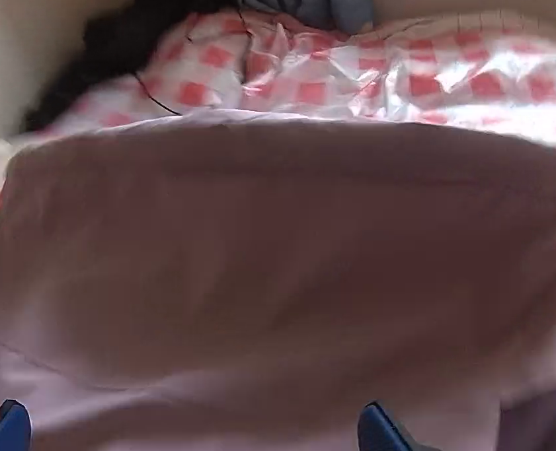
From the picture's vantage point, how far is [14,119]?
3.002ft

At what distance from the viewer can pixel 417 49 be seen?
2.724 feet

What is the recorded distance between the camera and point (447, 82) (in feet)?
2.247

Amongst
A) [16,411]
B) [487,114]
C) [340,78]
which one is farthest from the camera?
[340,78]

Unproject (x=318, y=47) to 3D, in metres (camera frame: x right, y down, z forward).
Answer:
(0.112, -0.425, 0.915)

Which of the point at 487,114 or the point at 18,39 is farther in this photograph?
the point at 18,39

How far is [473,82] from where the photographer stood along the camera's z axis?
0.653 metres

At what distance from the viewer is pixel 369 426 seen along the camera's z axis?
0.103 metres

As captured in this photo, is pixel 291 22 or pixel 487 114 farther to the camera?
pixel 291 22

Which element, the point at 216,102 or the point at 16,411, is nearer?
the point at 16,411

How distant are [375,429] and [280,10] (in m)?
1.212

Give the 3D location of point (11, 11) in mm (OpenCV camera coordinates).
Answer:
(-685, -642, 857)

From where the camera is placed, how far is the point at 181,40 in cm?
95.9

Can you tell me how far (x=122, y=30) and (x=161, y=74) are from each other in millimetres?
195

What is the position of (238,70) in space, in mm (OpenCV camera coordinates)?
(-78, -366, 917)

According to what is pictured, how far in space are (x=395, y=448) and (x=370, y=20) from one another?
1.185m

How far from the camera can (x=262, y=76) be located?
0.858 m

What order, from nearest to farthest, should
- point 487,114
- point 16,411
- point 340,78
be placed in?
1. point 16,411
2. point 487,114
3. point 340,78

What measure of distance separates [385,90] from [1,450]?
2.641 ft

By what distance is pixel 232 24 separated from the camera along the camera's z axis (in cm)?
97.3

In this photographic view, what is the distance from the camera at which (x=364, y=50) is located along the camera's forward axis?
0.898m

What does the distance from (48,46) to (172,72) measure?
17.37 inches

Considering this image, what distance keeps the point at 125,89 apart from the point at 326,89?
49.8 centimetres
